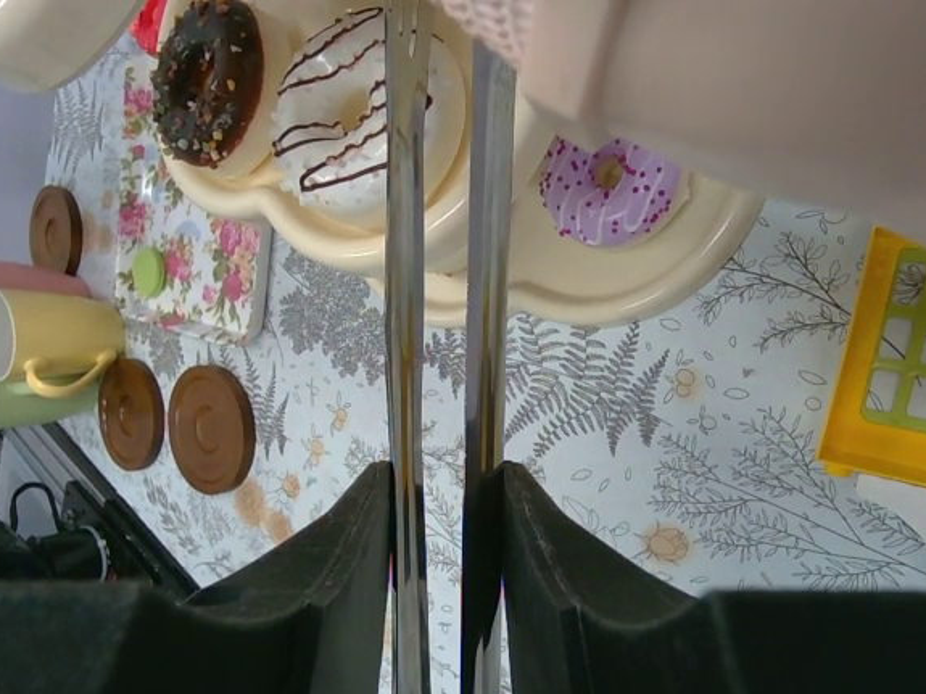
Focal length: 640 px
### Is it false that the purple donut sits right of the photo's centre?
no

### If the purple donut were shoved to the right across the picture, would it head toward the edge or the middle?
the edge

